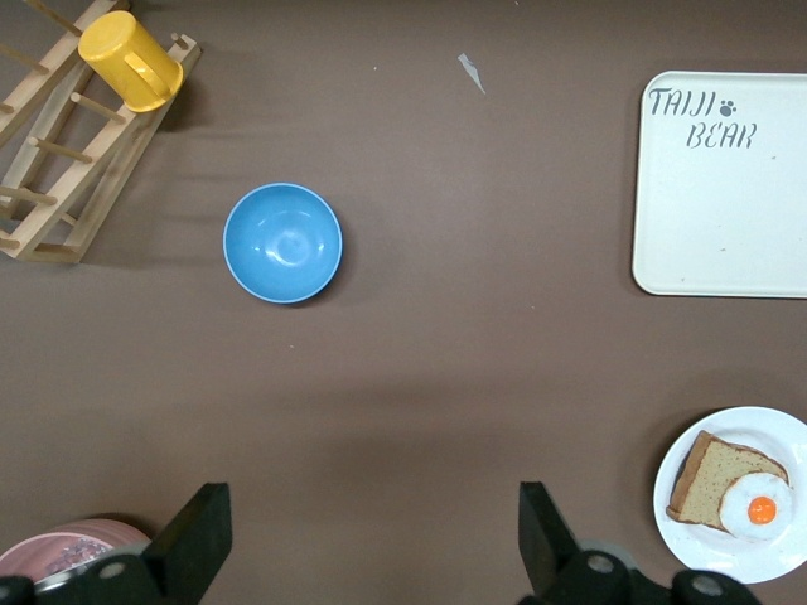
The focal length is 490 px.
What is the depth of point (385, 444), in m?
0.614
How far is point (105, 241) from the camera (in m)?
0.601
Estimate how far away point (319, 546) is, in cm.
62.4
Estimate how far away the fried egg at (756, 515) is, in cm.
60.0
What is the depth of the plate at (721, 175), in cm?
58.7
